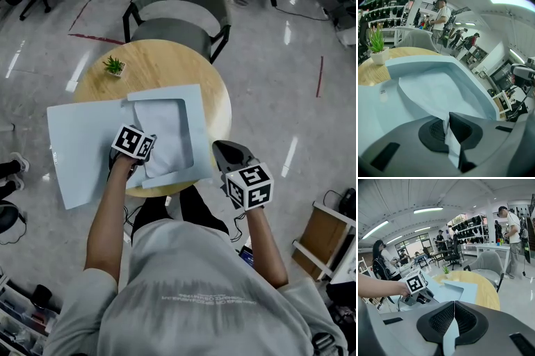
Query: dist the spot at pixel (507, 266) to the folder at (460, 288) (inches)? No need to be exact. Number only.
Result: 62
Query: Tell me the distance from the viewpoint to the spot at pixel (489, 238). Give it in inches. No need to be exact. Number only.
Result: 79
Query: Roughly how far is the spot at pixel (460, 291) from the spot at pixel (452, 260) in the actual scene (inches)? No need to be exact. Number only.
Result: 78
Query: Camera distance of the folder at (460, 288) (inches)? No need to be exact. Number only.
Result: 12
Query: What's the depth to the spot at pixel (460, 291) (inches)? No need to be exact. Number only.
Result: 12
